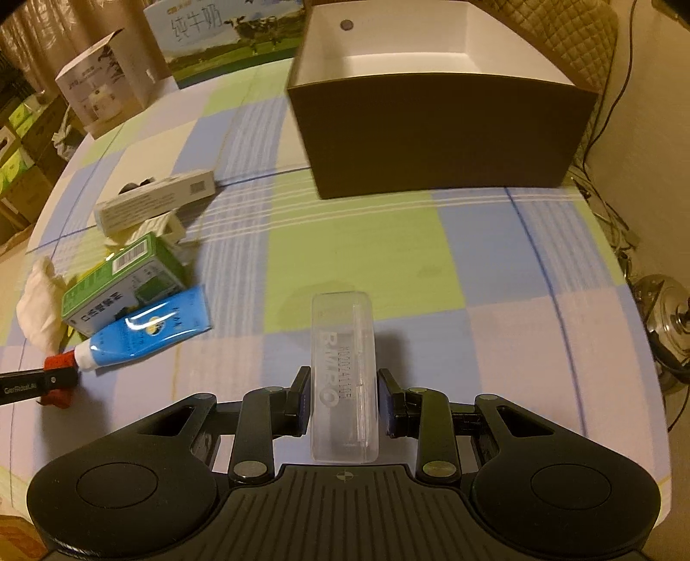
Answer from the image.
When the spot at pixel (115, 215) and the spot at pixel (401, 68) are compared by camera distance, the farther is the spot at pixel (401, 68).
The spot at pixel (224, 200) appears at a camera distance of 30 centimeters.
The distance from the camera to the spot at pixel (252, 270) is 26 centimeters.
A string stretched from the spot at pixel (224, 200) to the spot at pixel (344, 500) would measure 31 centimeters.
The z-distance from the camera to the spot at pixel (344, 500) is 5 centimeters.
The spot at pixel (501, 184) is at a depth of 26 centimeters.
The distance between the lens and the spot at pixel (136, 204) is 24 centimeters.
